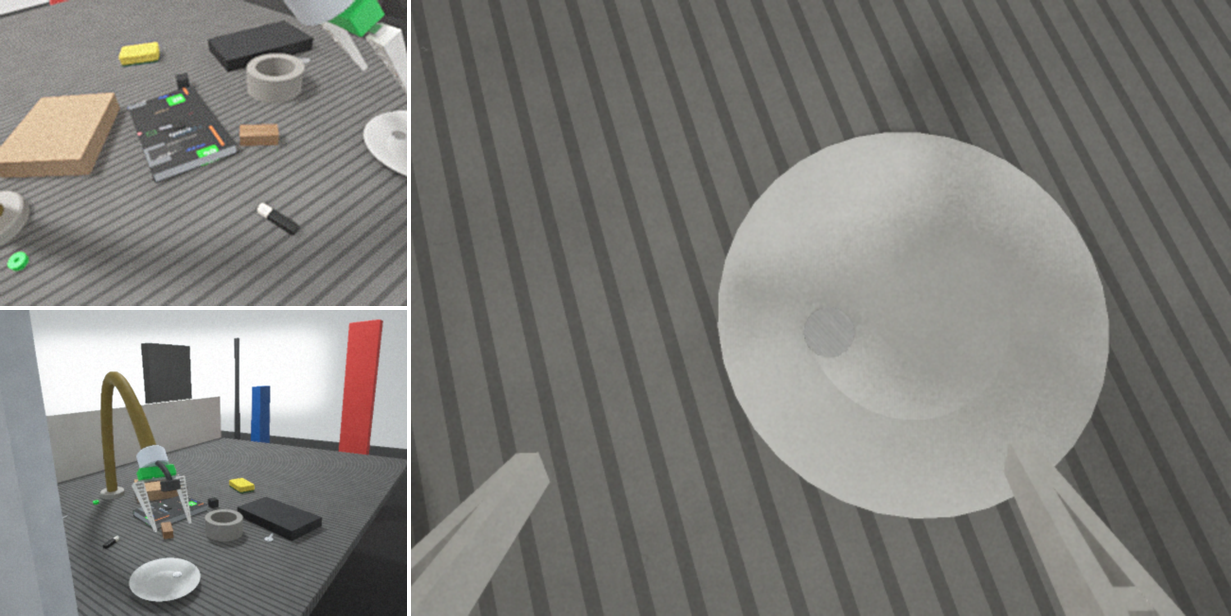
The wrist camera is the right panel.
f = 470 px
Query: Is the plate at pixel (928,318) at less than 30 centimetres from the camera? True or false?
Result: true
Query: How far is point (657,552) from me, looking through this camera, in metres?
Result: ~0.174 metres
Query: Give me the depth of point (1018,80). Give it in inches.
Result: ~9.1 inches
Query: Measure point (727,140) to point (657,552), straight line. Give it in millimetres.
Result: ~173 millimetres
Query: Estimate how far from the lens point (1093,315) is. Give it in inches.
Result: ~7.4 inches
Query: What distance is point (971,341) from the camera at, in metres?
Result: ~0.195 metres
